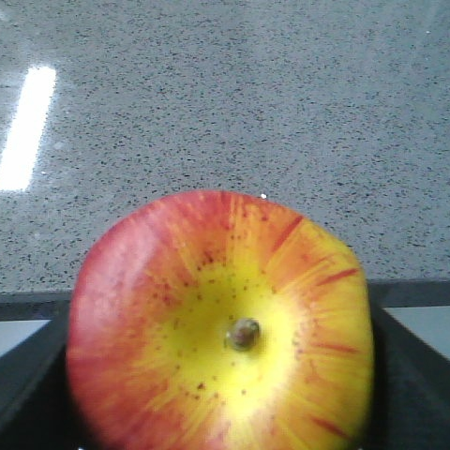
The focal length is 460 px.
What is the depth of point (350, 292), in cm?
9.2
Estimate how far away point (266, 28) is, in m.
0.478
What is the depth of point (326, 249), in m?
0.096
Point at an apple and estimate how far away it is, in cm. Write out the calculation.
Position in the image: (221, 333)
Opposite edges: (69, 320), (369, 320)
Apparent span = 369 - 69 = 300 px
Physical span ≈ 5.8 cm
Depth = focal length × physical span / apparent span = 460 × 5.8 / 300 = 8.9 cm
